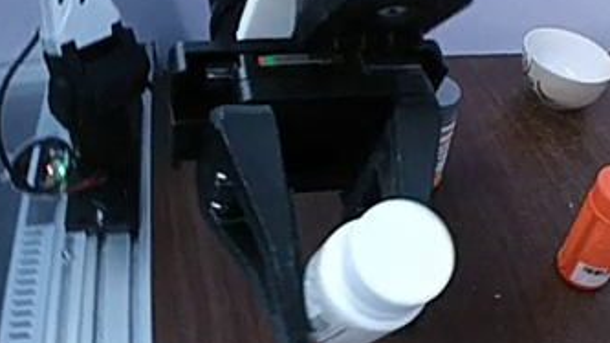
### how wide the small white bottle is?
Probably around 31 millimetres.

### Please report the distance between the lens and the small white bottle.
Roughly 153 millimetres from the viewpoint.

